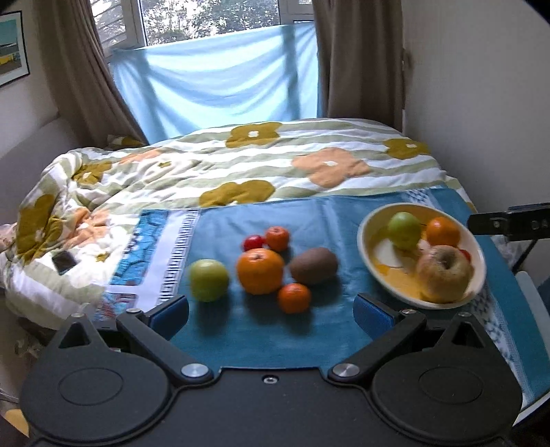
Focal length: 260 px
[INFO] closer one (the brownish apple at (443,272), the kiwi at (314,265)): The brownish apple
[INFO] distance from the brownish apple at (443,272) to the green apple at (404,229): 4 inches
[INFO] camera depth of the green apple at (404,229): 13 inches
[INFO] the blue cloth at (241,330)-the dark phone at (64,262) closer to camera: The blue cloth
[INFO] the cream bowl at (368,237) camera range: 14 inches
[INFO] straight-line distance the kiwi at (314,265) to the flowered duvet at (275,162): 29 inches
